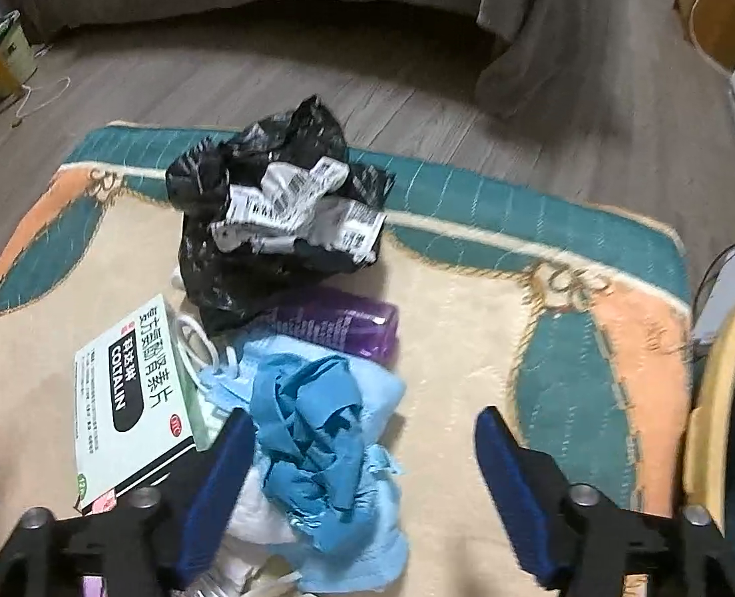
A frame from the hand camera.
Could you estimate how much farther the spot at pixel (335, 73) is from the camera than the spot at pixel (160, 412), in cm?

From the viewpoint, the spot at pixel (335, 73) is farther than the spot at pixel (160, 412) by approximately 53.5 centimetres.

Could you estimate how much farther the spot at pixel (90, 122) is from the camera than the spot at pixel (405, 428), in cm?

From the viewpoint, the spot at pixel (90, 122) is farther than the spot at pixel (405, 428) by approximately 53.0 centimetres.

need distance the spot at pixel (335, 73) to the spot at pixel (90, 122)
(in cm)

The vector from the spot at pixel (335, 73) to the spot at pixel (90, 122) has a length of 57.0 centimetres.

